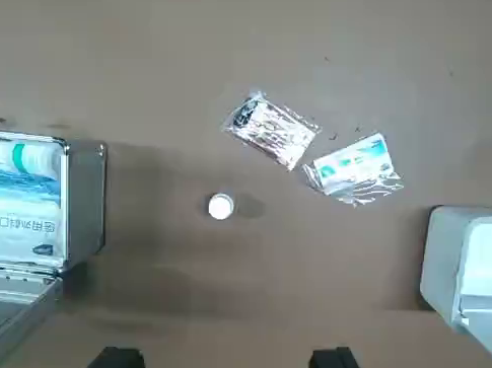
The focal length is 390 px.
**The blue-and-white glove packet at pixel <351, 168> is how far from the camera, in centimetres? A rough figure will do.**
~55 centimetres.

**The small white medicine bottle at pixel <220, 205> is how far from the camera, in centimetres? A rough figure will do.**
~51 centimetres.

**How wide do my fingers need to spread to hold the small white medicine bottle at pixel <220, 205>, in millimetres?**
~33 millimetres.

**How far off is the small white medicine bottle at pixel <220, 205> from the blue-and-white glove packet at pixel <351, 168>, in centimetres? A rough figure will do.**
~19 centimetres.

